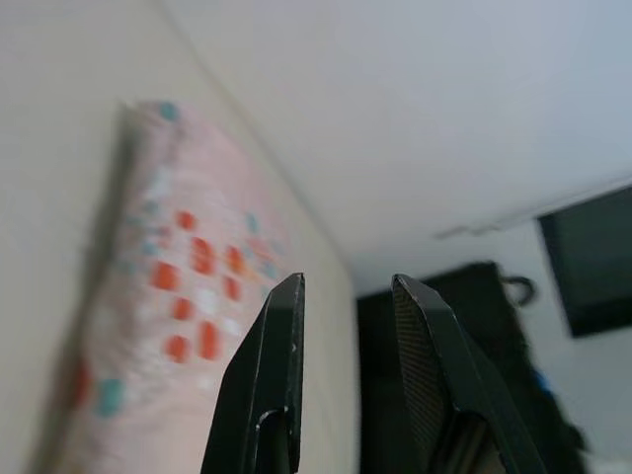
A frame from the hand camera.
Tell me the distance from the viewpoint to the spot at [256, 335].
Approx. 8.2 cm.
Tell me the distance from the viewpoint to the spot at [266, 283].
Approx. 50.6 cm.
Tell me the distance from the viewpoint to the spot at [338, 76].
Approx. 86.1 cm.
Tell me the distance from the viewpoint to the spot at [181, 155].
Approx. 47.3 cm.
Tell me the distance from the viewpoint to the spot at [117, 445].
Approx. 29.1 cm.
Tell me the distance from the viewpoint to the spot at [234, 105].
Approx. 85.4 cm.
